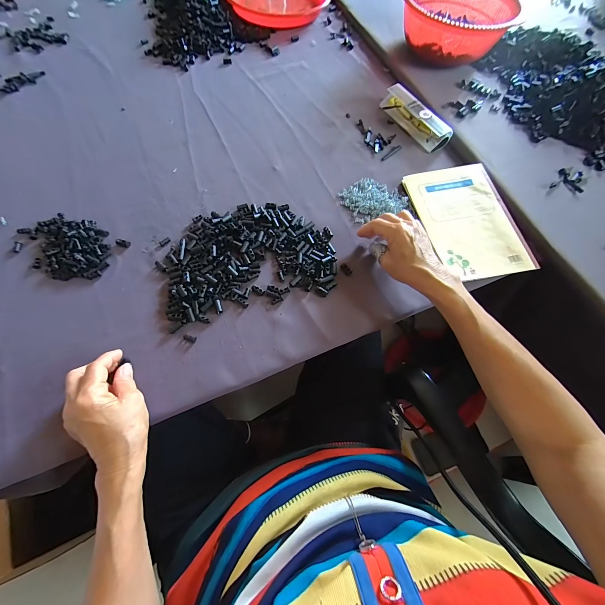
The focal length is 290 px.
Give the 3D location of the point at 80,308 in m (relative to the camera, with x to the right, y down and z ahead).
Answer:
(-0.300, 0.008, 0.386)

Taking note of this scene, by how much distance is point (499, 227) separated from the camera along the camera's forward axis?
0.457m

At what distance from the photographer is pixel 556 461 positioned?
0.273 meters

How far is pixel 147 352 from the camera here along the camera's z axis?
36.1 cm

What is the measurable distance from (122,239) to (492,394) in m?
0.536

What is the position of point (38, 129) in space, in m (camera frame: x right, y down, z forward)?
(-0.483, -0.317, 0.523)

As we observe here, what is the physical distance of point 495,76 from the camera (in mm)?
622

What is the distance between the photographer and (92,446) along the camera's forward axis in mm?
280

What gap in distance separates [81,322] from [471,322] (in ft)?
1.601

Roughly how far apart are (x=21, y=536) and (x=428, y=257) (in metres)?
0.919

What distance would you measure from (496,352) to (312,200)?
34.1 centimetres

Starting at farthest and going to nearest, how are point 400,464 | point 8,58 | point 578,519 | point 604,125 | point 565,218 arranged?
point 8,58 → point 604,125 → point 565,218 → point 400,464 → point 578,519

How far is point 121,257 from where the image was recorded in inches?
16.53

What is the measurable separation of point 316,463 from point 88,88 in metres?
0.813

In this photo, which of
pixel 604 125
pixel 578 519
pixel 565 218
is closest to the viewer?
pixel 578 519

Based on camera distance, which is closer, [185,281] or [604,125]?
[185,281]

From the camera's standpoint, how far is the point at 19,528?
0.576m

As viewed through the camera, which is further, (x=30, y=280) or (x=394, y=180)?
(x=394, y=180)

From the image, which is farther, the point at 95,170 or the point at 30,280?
the point at 95,170

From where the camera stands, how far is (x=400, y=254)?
1.185ft

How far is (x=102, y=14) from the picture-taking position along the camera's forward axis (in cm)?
69.8

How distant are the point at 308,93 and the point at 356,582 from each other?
75.7 cm

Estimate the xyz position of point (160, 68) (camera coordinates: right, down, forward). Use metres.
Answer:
(-0.304, -0.502, 0.613)
